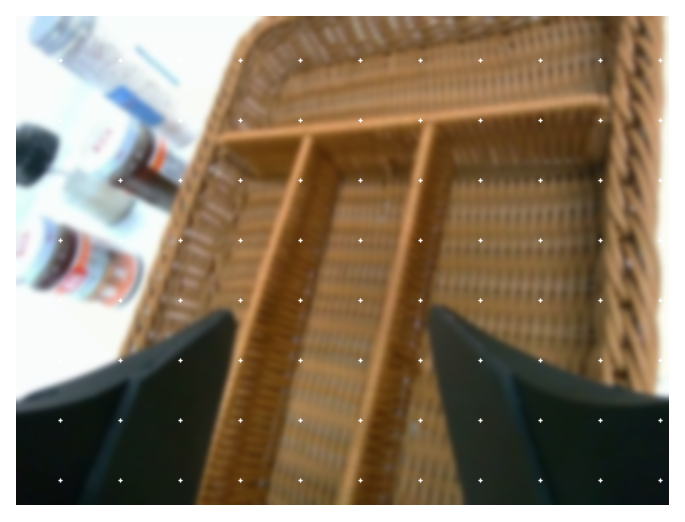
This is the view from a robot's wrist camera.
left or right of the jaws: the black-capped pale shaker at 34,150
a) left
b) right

a) left

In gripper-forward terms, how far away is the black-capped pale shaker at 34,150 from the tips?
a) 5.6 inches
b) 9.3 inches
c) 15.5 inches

b) 9.3 inches

